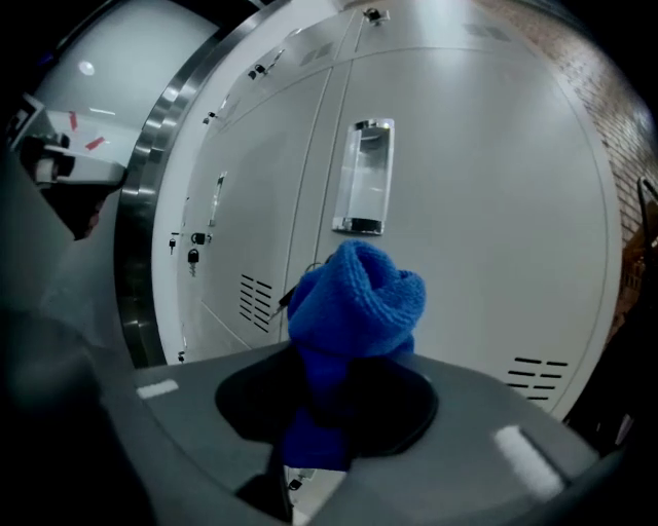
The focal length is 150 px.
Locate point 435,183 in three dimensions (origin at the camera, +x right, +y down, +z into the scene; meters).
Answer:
(0.073, -0.055, 0.089)

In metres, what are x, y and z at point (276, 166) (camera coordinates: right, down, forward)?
(-0.065, -0.117, 0.166)

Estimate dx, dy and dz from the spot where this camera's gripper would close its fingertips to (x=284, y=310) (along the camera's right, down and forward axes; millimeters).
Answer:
(-40, -3, 47)

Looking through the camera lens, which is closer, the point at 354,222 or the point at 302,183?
the point at 354,222

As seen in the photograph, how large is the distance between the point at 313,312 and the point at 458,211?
4.30 inches

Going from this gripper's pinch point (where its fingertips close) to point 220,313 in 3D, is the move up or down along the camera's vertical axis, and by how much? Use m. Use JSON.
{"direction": "down", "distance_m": 0.038}

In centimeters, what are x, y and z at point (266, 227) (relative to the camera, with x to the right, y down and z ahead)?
(-7.2, -4.0, 16.9)

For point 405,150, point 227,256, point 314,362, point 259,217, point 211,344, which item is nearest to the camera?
point 314,362

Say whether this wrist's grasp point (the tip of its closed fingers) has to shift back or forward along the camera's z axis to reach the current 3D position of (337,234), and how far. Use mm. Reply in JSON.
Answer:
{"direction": "forward", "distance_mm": 19}

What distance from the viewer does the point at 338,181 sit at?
125mm

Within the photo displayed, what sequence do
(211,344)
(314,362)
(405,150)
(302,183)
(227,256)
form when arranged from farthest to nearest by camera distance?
(211,344) > (227,256) > (302,183) > (405,150) > (314,362)

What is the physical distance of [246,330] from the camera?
19.3 cm

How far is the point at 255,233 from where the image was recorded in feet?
0.59

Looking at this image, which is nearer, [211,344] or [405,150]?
[405,150]

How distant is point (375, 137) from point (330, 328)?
148 millimetres

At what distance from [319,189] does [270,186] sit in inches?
2.91

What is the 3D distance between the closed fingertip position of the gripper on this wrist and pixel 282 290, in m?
0.07

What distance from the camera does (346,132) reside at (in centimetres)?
12.1

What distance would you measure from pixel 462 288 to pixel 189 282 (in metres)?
0.54

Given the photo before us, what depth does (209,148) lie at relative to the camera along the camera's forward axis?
334mm

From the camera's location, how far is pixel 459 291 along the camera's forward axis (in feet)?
0.27

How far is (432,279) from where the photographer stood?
9.2 cm

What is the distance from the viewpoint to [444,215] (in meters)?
0.09

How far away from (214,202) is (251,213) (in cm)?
15.6

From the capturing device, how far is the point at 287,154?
0.519 feet

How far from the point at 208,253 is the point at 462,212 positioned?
1.226ft
